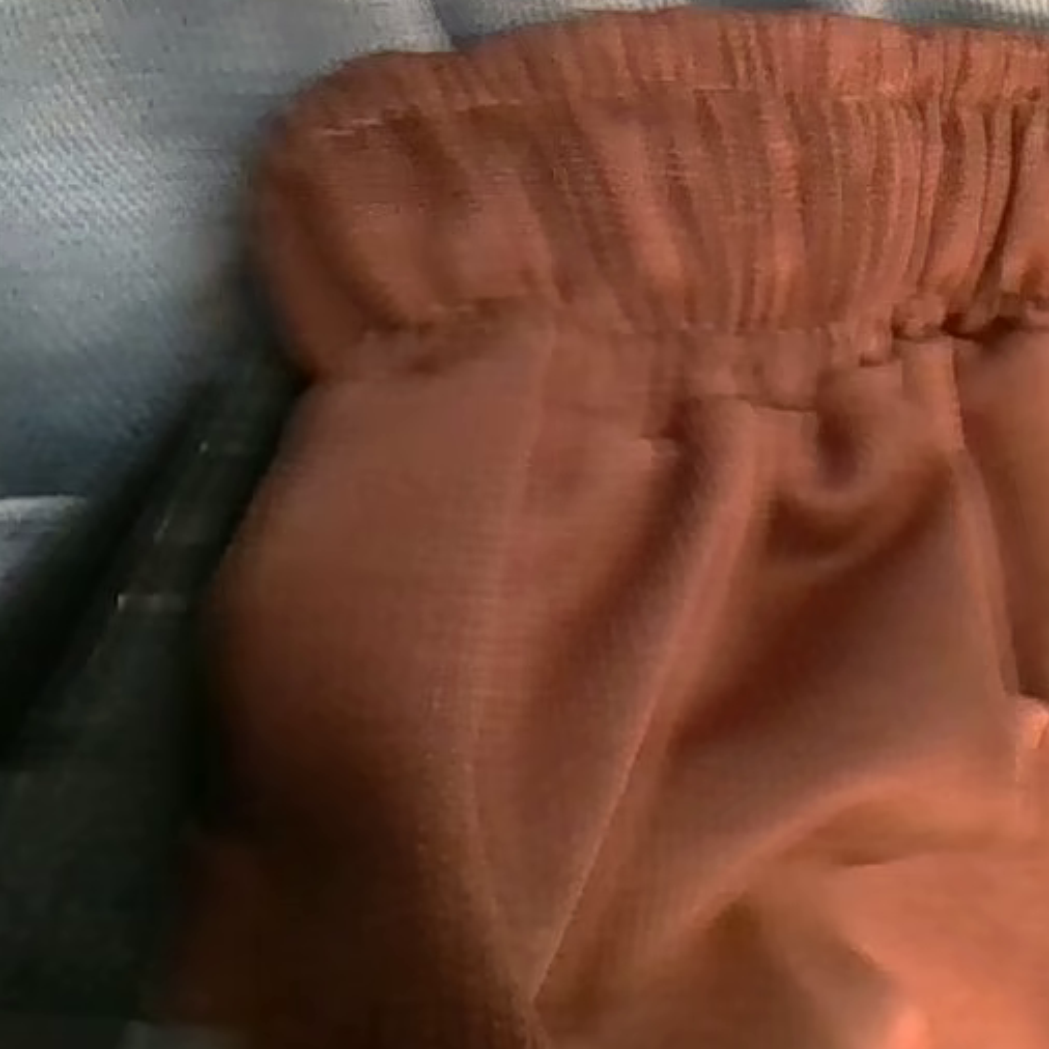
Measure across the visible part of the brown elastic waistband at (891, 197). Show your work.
Physical size: about 3.4 cm
Edges: (877, 20), (903, 339)
Apparent size = sqrt((903 - 877)^2 + (339 - 20)^2) = 320 px
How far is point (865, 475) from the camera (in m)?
0.137
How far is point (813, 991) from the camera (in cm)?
11.8
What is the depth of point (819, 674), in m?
0.129
